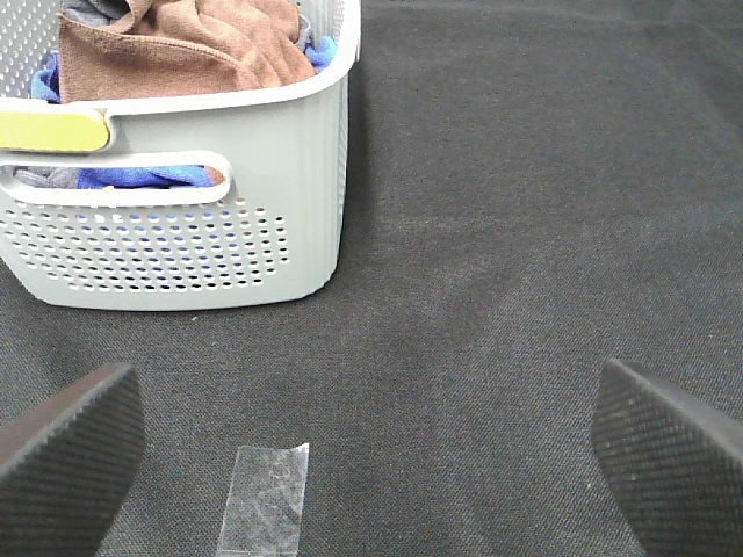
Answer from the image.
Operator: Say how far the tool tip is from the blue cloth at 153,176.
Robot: ~31.9cm.
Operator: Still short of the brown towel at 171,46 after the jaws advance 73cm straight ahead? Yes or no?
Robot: No.
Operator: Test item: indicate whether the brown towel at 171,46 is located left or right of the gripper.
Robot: Left.
